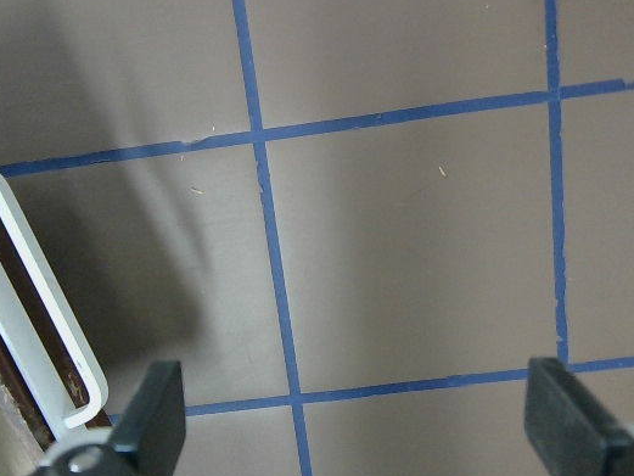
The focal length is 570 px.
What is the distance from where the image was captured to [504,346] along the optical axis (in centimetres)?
49.6

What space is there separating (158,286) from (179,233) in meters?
0.05

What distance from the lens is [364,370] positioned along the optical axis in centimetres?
50.4

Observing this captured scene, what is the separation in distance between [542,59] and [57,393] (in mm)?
416

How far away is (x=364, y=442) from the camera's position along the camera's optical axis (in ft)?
1.71

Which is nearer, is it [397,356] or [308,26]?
[308,26]

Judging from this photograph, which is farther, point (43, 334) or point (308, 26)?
point (308, 26)

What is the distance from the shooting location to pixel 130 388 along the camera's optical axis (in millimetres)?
513

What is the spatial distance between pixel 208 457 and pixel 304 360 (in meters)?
0.13

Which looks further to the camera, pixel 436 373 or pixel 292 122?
pixel 436 373

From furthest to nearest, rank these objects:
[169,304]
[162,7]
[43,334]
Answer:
1. [169,304]
2. [162,7]
3. [43,334]

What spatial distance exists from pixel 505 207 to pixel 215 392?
29.8cm

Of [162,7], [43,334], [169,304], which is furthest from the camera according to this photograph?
[169,304]

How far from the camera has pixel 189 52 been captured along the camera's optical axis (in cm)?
44.6

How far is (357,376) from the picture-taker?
506 millimetres

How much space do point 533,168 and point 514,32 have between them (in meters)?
0.11

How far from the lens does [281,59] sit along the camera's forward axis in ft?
1.46

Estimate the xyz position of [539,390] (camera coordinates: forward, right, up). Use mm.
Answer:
(137, 53, -36)

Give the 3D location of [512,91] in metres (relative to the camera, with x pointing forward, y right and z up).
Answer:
(0.447, 0.154, 0.115)

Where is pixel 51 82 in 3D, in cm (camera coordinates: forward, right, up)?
(45.3, -21.2, 12.5)

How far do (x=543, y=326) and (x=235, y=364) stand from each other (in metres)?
0.27

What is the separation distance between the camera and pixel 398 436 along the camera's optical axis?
1.700 feet

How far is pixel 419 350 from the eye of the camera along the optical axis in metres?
0.50
